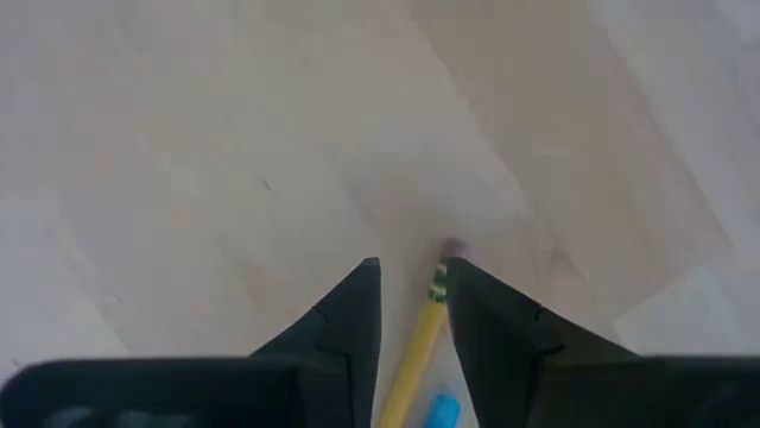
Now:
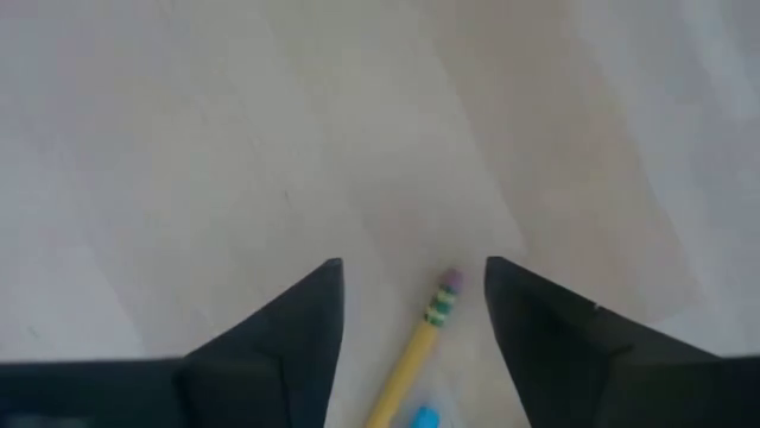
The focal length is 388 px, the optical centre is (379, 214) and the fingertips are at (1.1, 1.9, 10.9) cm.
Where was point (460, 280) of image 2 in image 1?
[462, 251]
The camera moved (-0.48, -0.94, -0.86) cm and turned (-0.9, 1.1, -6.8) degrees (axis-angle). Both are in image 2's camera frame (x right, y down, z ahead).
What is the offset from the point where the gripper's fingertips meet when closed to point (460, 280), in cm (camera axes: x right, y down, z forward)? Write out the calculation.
In image 1: (462, 251)
Lens distortion: small
With the camera's turn undone = (462, 251) rotated by (0.9, -1.1, 6.8) degrees = (450, 254)
Shift in y = 254 - 280 = -26 px
Pixels from centre = 254 - 214 = 40 px
Depth = (focal length * move down - pixels from centre * move ahead) / shift = (388 * (-0.94) - 40 * (-0.86)) / (-26) = (-364.72 - (-34.4)) / (-26) = -330.32 / (-26) = 12.7 cm
Right of the camera = (x - centre x) * depth / focal length = (460 - 379) * 12.7 / 388 = 2.7 cm
Down from the camera = (y - centre y) * depth / focal length = (280 - 214) * 12.7 / 388 = 2.2 cm
From the fingertips = (right, down, depth) - fingertips = (2.7, 2.2, 12.7) - (1.1, 1.9, 10.9) = (1.6, 0.3, 1.8) cm
Between the fingers? no
